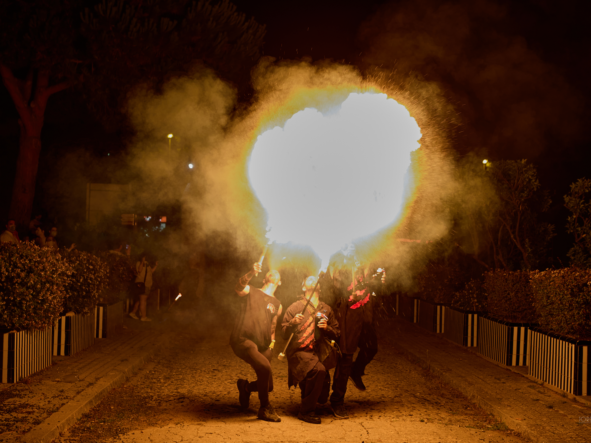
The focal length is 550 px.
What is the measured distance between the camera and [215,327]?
46.8 ft

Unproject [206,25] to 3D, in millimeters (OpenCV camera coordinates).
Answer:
(-2854, -6268, 17396)

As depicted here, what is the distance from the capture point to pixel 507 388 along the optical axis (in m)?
7.61

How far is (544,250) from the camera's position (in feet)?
45.4

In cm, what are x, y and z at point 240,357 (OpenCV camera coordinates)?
(-70, 174, 695)

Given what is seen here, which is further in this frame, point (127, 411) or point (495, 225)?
point (495, 225)

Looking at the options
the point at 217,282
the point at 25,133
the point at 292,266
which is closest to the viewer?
the point at 292,266

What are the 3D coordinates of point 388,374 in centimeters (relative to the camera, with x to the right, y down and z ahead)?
(151, 249, 887)

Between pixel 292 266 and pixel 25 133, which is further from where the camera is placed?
pixel 25 133

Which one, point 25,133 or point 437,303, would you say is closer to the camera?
point 437,303

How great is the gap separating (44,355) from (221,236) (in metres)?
19.4

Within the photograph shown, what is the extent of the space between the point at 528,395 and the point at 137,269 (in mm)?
10003

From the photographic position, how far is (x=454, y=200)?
569 inches

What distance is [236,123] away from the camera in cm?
1673

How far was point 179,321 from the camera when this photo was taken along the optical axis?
14996 millimetres

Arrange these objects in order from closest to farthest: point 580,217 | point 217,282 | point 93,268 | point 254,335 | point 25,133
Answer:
point 254,335 → point 93,268 → point 580,217 → point 25,133 → point 217,282

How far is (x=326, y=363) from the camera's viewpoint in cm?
647

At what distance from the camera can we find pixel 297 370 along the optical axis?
6.23 metres

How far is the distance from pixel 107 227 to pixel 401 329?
12.5 meters

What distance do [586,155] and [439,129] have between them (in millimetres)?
19101

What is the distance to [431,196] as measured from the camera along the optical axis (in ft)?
50.0

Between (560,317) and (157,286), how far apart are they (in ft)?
39.3

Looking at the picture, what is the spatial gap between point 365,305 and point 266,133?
3.89 meters
